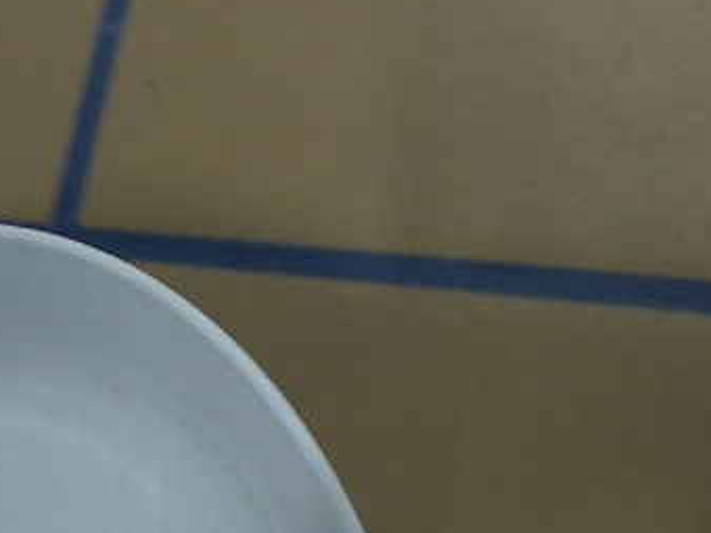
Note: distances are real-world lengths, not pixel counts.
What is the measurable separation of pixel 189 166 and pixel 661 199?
0.496ft

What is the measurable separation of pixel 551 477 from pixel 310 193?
4.58 inches

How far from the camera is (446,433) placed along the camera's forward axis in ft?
0.915

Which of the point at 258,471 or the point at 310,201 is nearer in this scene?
the point at 258,471

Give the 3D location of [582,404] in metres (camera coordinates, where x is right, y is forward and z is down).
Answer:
(0.065, 0.275, 0.039)

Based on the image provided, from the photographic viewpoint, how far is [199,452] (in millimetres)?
188

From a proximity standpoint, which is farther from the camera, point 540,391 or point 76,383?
point 540,391

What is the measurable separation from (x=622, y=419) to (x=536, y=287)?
1.80 inches

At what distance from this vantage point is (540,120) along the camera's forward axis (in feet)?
1.004

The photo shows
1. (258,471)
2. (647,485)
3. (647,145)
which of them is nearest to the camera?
(258,471)

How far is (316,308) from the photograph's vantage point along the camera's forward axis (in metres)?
0.300

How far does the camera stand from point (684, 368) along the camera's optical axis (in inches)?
10.75

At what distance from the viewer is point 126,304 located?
0.608ft

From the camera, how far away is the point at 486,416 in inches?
10.96

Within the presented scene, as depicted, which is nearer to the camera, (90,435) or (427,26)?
(90,435)

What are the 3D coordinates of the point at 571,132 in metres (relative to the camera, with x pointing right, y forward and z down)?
(0.067, 0.303, -0.041)

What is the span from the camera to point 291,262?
306 millimetres

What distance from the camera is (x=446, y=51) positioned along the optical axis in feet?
1.050

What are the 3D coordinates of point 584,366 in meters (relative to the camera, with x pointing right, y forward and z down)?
(0.066, 0.278, 0.029)

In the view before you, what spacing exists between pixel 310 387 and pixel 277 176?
7.2 cm

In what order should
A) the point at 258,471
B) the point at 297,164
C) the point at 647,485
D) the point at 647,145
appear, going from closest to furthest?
the point at 258,471, the point at 647,485, the point at 647,145, the point at 297,164

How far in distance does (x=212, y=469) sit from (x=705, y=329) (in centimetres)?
15.7

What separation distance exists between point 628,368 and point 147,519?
14.8 cm
